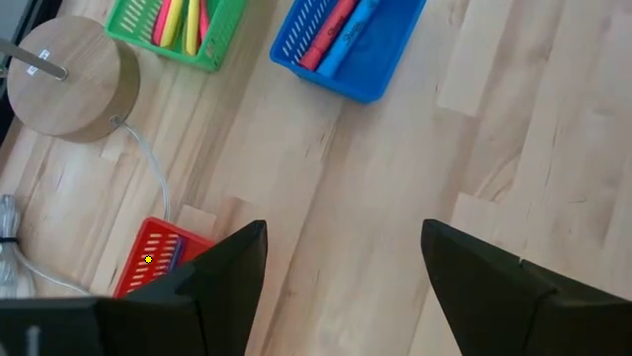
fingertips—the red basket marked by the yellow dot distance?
27.0 centimeters
